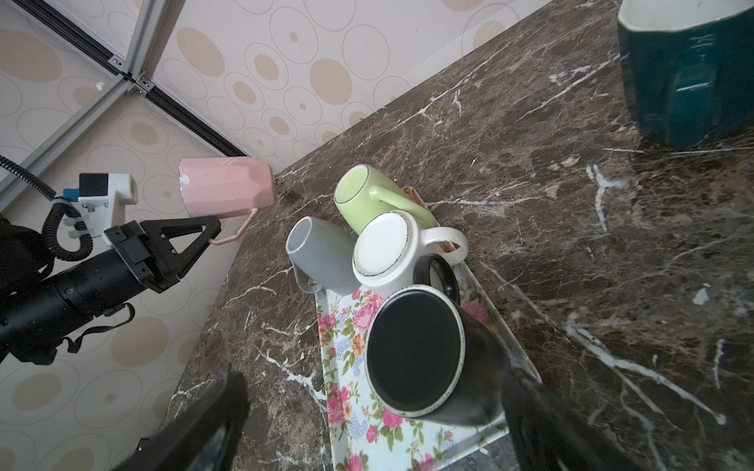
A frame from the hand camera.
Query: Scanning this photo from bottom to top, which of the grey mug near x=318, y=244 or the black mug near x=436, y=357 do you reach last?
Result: the grey mug
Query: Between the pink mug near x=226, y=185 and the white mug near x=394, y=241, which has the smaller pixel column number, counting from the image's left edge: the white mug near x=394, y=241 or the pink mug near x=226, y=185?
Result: the pink mug
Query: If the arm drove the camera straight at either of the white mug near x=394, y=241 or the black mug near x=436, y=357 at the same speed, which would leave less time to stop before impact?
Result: the black mug
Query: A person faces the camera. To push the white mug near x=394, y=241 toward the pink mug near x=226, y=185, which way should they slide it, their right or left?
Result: right
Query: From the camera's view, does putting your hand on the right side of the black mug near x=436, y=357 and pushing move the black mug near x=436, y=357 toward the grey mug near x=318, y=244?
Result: yes
